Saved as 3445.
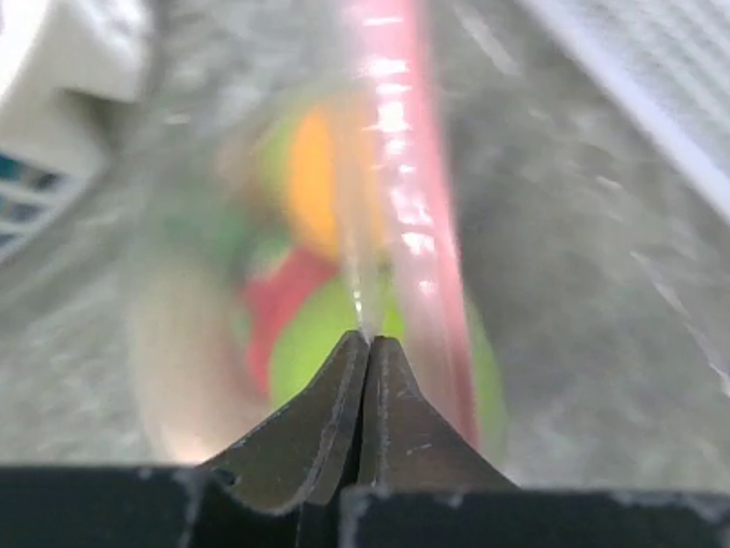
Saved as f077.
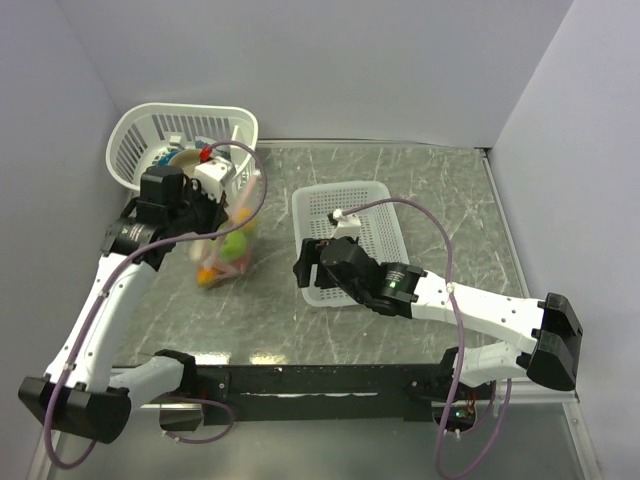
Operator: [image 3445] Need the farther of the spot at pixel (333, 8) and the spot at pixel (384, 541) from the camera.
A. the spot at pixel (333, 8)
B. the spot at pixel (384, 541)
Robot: A.
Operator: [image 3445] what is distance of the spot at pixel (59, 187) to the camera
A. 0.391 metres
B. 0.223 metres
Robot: A.
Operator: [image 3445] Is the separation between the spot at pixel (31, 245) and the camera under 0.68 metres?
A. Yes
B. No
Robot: A.
